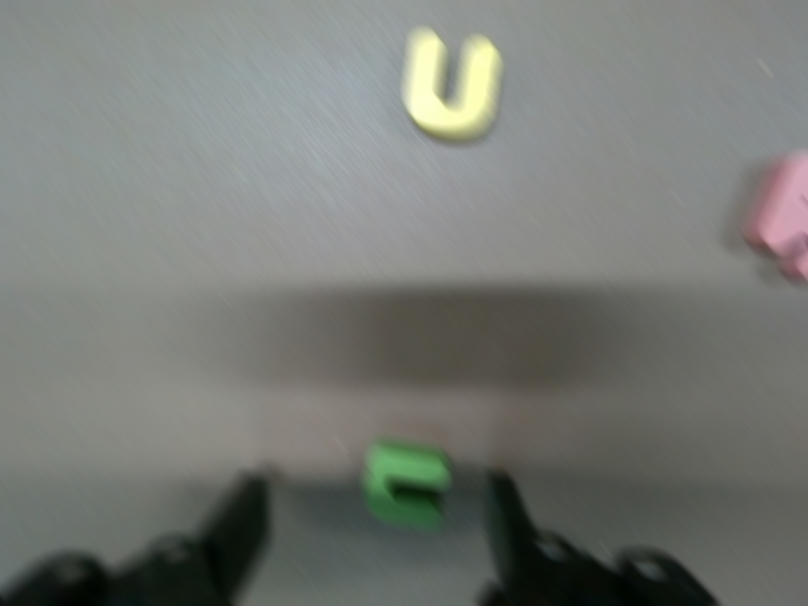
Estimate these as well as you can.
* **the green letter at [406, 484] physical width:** 2.5 cm
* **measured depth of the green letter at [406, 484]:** 15.6 cm
